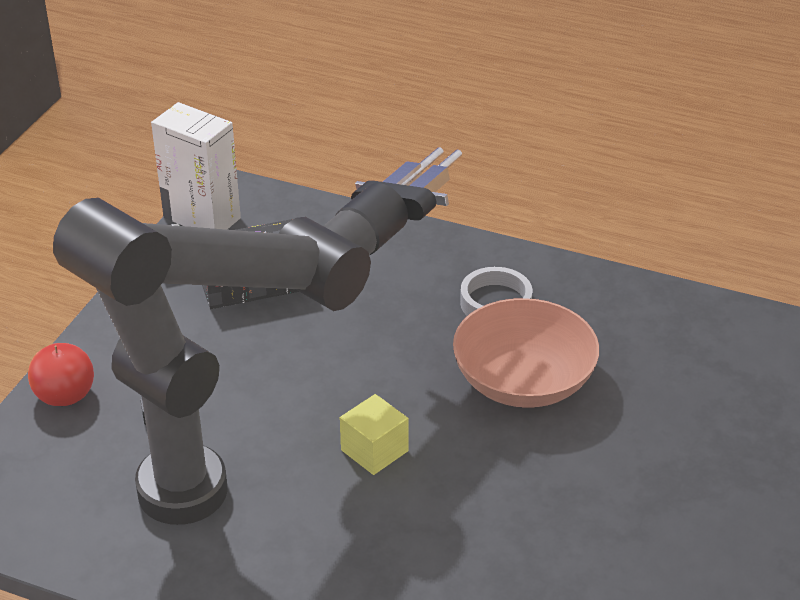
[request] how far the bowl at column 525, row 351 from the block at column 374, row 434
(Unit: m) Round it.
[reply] 0.3m.
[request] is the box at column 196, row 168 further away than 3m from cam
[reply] No.
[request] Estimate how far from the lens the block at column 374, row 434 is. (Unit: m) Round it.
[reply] 1.8m.
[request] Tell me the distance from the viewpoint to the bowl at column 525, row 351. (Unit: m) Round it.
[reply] 2.0m.
